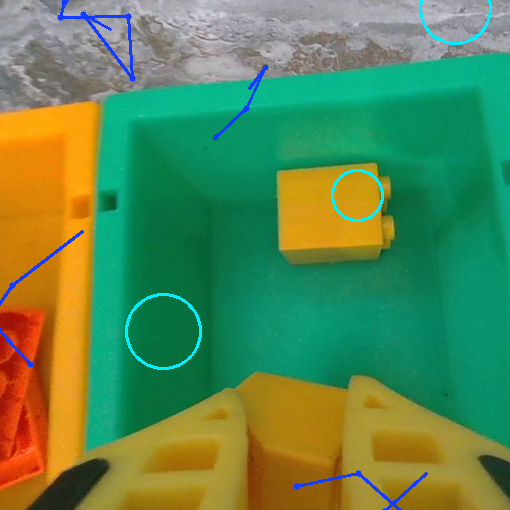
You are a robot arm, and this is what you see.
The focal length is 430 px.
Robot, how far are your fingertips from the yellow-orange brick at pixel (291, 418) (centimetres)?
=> 1.2 cm
